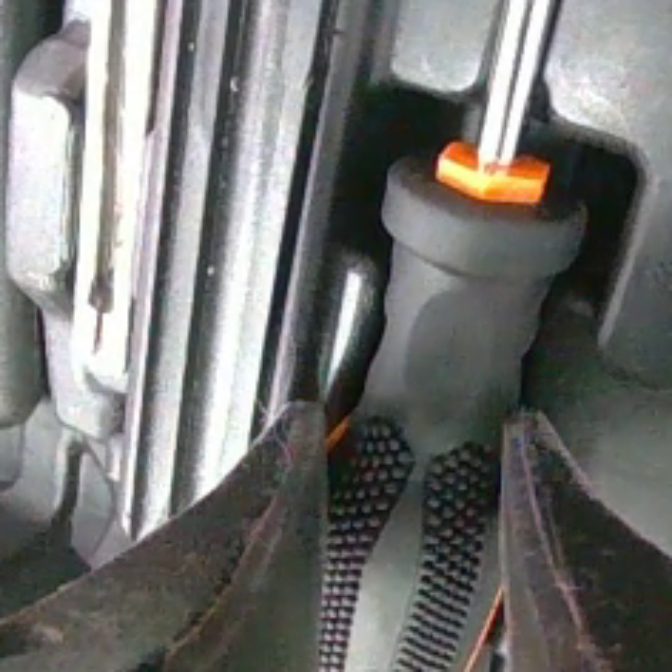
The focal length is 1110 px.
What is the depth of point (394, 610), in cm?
14.5
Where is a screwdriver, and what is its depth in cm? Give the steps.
Position in the image: (474, 223)
Endpoints: (388, 179), (581, 218)
Size in pixels = √((581 − 388)² + (218 − 179)²) = 197 px
Physical size ≈ 2.3 cm
Distance = focal length × physical size / size in pixels = 1110 × 2.3 / 197 = 13.0 cm
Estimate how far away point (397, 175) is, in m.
0.13
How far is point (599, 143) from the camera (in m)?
0.12
